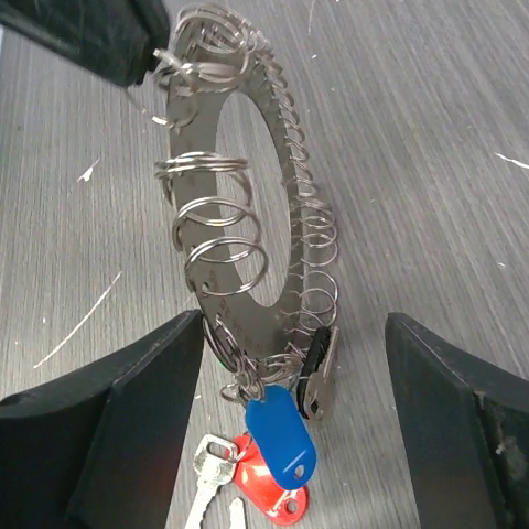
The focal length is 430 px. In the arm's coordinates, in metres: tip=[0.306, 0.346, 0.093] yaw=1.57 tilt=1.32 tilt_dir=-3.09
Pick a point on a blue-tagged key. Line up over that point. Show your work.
Blue-tagged key: at (277, 429)
Spot straight below the gripper: (324, 363)
Offset right in the image ≈ -0.013 m
Offset up in the image ≈ -0.032 m
Image right, in the arm's axes = (cos(yaw), sin(yaw)) = (cos(1.57), sin(1.57)) = (0.001, 1.000)
Image up, in the arm's axes = (-sin(yaw), cos(yaw)) = (-1.000, 0.001)
Move = offset right × image right + offset up × image up = -0.013 × (0.001, 1.000) + (-0.032) × (-1.000, 0.001) = (0.032, -0.013) m
Goal = tip + move = (0.306, 0.346) + (0.032, -0.013) = (0.338, 0.333) m
Distance to move = √(0.032² + (-0.013)²) = 0.035 m
Lined up to begin with (within 0.02 m)? 0.035 ≥ 0.02, so no
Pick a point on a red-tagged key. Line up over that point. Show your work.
Red-tagged key: at (284, 507)
Spot straight below the gripper: (324, 363)
Offset right in the image ≈ -0.023 m
Offset up in the image ≈ -0.062 m
Image right, in the arm's axes = (cos(yaw), sin(yaw)) = (cos(1.57), sin(1.57)) = (0.001, 1.000)
Image up, in the arm's axes = (-sin(yaw), cos(yaw)) = (-1.000, 0.001)
Move = offset right × image right + offset up × image up = -0.023 × (0.001, 1.000) + (-0.062) × (-1.000, 0.001) = (0.062, -0.023) m
Goal = tip + move = (0.306, 0.346) + (0.062, -0.023) = (0.368, 0.323) m
Distance to move = √(0.062² + (-0.023)²) = 0.066 m
Lined up to begin with (within 0.02 m)? 0.066 ≥ 0.02, so no
